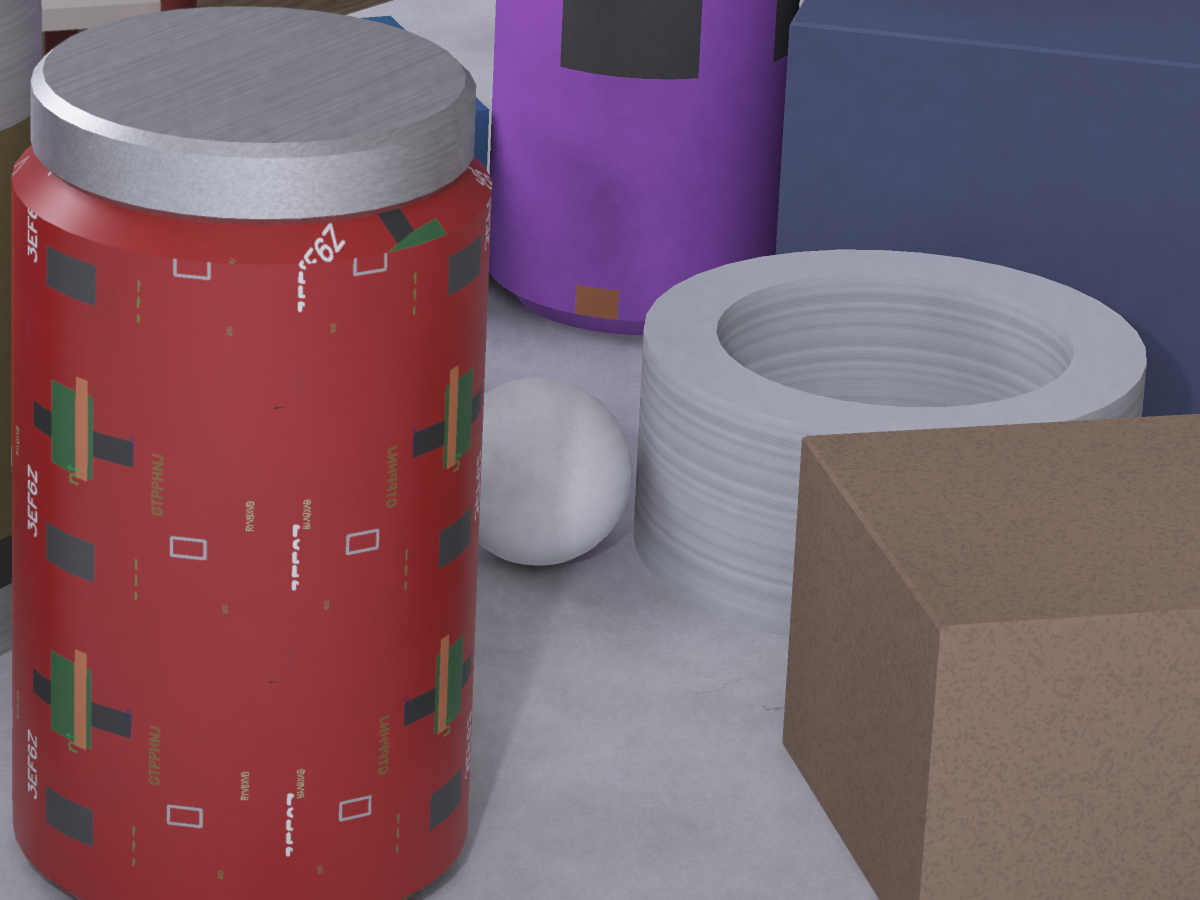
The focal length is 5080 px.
Between the ball @ <549, 471> and the jar @ <246, 457>, the greater distance from the camera belongs to the ball.
The z-distance from the camera to the surface at <37, 826> is 36.5 inches.
The surface at <413, 47> sits 35.9 inches from the camera.
Comparing the surface at <1085, 182> and the surface at <319, 314>, the smaller distance from the camera belongs to the surface at <319, 314>.
Seen from the camera, the surface at <1019, 411> lies at a depth of 41.1 inches.
